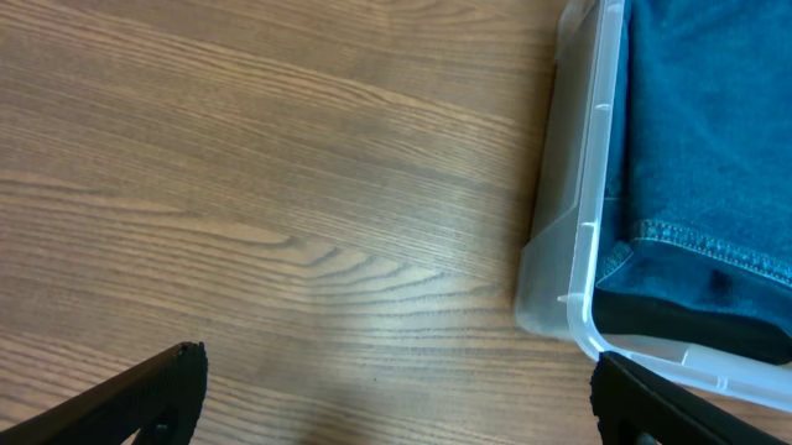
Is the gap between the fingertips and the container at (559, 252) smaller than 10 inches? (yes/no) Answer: yes
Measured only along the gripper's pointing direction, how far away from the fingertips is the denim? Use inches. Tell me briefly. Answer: Around 5.4 inches to go.
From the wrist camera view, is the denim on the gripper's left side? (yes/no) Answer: no
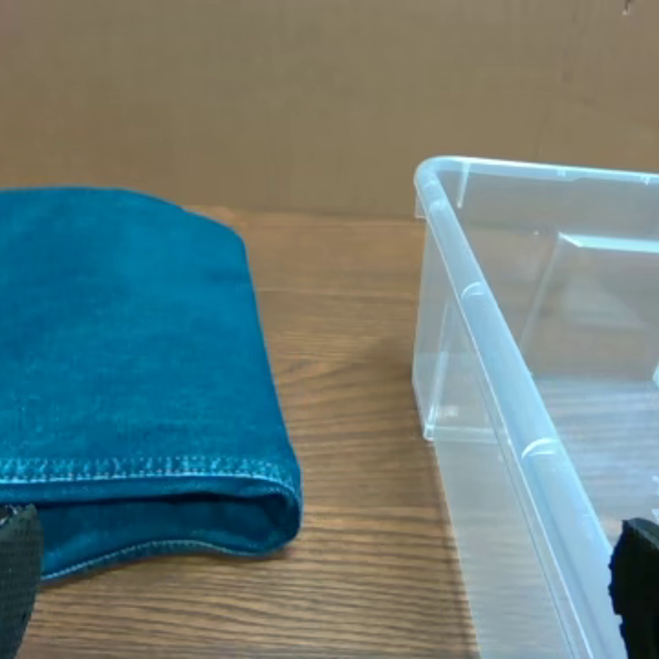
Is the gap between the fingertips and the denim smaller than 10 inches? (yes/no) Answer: yes
